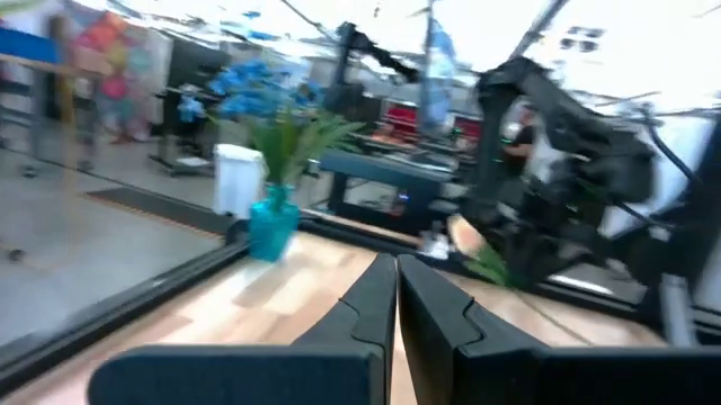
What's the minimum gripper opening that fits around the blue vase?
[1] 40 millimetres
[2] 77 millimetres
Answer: 2
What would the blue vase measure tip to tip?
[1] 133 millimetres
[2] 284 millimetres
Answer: 1
